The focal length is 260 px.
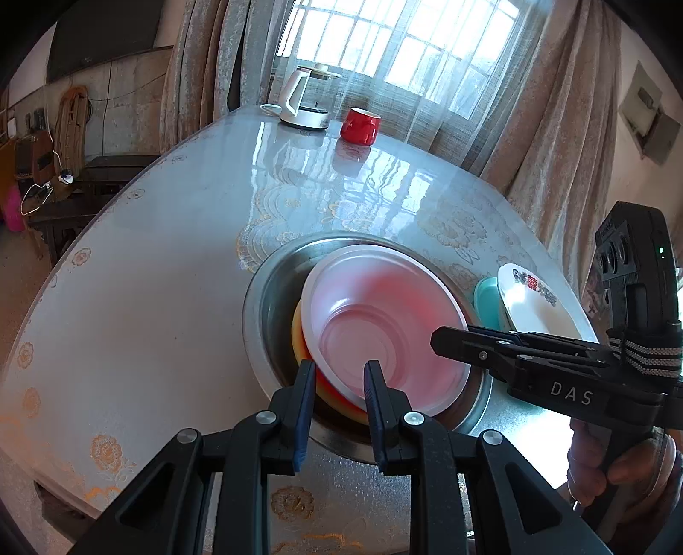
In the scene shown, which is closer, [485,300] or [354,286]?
[354,286]

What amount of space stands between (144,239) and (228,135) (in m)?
0.346

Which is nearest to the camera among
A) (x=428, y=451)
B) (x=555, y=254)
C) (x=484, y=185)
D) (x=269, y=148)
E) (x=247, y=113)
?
(x=428, y=451)

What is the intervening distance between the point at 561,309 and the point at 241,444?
0.429 m

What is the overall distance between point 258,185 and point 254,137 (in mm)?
223

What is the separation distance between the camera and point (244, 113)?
565 mm

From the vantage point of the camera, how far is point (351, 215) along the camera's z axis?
33.6 centimetres

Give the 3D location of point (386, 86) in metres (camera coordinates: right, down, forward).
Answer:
(0.195, -0.880, 0.816)

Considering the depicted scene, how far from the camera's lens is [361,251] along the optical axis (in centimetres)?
17.1

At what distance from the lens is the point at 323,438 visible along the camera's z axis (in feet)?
0.354

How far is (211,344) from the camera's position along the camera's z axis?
0.172 m

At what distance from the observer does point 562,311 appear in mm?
288

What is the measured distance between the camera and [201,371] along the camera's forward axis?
15.7cm

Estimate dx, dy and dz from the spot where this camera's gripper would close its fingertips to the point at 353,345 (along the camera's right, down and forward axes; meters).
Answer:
(0.010, -0.002, 0.052)

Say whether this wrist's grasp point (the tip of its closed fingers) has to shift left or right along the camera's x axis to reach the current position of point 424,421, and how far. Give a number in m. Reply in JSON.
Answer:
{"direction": "right", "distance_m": 0.028}

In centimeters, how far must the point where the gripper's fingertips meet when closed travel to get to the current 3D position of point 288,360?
3.0

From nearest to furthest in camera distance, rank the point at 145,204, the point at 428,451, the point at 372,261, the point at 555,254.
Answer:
1. the point at 428,451
2. the point at 372,261
3. the point at 145,204
4. the point at 555,254

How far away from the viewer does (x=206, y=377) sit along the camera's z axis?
0.513 ft

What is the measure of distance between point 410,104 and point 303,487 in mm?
1210

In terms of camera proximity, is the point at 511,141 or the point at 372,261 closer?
the point at 372,261

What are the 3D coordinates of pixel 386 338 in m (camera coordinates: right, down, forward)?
(0.035, 0.030, 0.193)

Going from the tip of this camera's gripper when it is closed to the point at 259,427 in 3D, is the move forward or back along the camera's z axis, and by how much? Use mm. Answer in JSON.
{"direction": "back", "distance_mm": 57}

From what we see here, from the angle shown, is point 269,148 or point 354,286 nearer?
point 354,286

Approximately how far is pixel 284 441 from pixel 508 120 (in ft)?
4.191

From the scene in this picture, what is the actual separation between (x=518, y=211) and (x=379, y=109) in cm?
74.6

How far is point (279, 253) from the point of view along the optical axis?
6.87 inches

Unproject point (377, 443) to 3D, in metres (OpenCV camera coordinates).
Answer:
(0.012, 0.047, 0.074)
